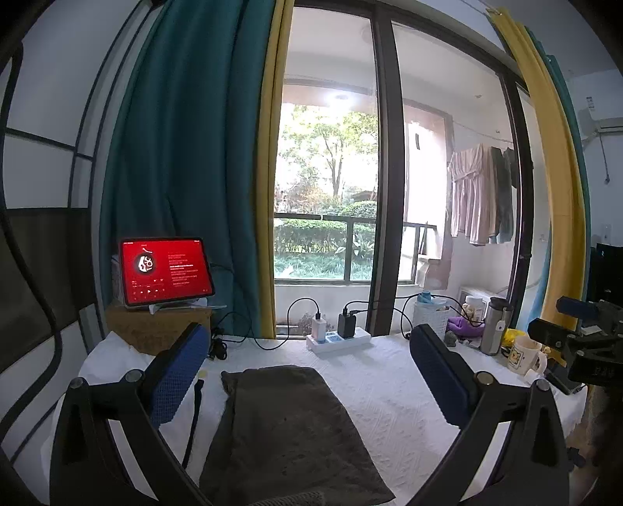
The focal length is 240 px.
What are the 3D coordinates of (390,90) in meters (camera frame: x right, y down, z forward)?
(0.287, -0.590, 0.660)

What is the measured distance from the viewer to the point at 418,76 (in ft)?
6.14

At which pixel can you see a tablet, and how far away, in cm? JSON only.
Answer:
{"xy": [166, 271], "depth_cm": 52.0}

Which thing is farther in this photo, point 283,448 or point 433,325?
point 433,325

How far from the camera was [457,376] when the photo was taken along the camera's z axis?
2.70 inches

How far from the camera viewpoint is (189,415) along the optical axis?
1.037 ft

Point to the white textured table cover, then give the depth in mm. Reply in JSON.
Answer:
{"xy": [389, 393], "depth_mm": 450}

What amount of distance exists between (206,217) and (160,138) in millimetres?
281

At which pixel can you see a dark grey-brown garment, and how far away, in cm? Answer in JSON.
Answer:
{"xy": [288, 432], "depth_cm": 31.6}

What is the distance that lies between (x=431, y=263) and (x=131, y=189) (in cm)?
251.3

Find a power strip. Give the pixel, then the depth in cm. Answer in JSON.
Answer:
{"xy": [337, 339], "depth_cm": 66.7}

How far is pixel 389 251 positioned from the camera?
2.464ft

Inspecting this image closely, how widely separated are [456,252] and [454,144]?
1.19 m

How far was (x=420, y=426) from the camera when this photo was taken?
334 mm

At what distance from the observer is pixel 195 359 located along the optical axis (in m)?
0.10

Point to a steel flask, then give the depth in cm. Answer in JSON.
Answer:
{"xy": [495, 325], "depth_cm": 51.1}

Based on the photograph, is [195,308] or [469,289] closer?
[195,308]

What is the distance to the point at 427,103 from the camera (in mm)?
1950

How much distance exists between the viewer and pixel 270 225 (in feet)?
1.93

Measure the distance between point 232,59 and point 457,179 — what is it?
1810 millimetres

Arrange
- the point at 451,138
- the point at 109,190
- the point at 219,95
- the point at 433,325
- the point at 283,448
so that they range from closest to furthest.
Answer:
the point at 283,448 < the point at 109,190 < the point at 219,95 < the point at 433,325 < the point at 451,138

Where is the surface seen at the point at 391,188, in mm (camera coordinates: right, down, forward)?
(264, -222, 720)
